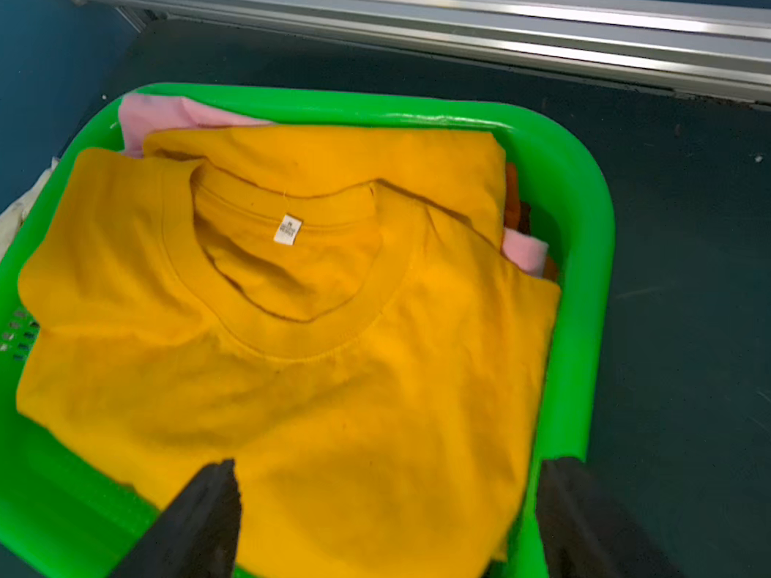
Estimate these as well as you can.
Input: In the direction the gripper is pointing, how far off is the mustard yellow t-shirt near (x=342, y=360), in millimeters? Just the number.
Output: 141
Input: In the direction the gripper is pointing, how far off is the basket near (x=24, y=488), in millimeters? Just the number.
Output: 124
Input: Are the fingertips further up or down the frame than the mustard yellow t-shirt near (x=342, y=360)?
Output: down
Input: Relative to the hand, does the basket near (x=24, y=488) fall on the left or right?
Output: left
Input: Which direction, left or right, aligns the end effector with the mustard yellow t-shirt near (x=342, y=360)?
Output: left
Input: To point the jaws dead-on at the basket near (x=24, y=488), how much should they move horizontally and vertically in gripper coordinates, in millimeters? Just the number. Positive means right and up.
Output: (-200, -161)
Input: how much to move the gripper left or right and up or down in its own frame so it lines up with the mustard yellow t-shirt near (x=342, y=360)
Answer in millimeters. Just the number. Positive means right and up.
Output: (-19, -87)
